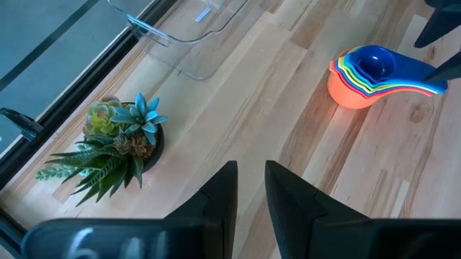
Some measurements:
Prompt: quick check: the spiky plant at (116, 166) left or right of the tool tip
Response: Left

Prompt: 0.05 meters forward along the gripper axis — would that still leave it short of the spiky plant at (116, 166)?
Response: Yes

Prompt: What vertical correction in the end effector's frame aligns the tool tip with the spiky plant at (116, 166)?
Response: Down: 0.067 meters

